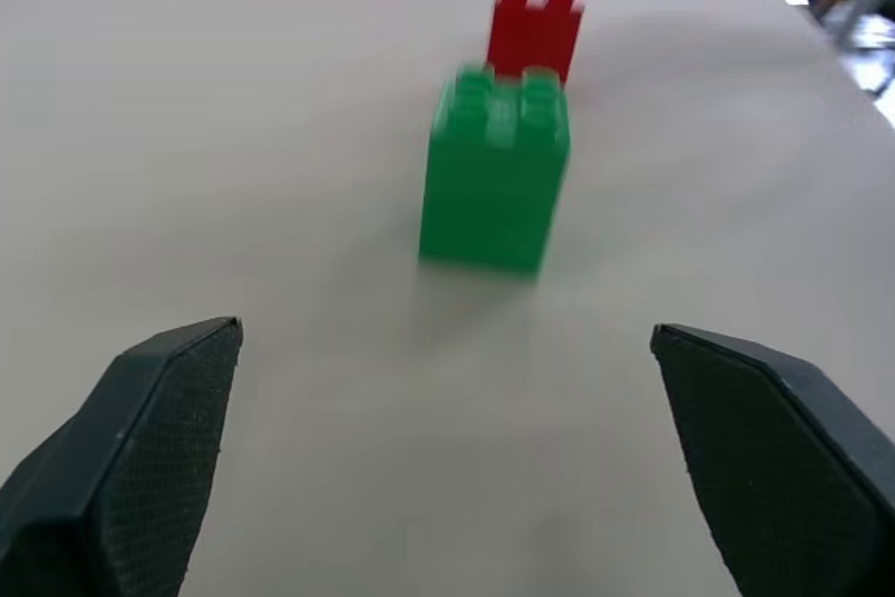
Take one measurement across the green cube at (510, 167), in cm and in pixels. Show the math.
Physical size ≈ 3.4 cm
Edges: (428, 155), (561, 175)
Apparent size = sqrt((561 - 428)^2 + (175 - 155)^2) = 134 px
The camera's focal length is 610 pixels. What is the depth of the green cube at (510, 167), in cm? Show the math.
Depth = focal length * physical size / apparent size = 610 * 3.4 / 134 = 15.5 cm
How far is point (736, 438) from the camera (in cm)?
7.8
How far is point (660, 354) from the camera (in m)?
0.100
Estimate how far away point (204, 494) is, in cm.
8.4
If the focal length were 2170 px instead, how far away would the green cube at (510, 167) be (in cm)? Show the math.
Depth = focal length * physical size / apparent size = 2170 * 3.4 / 134 = 55.1 cm
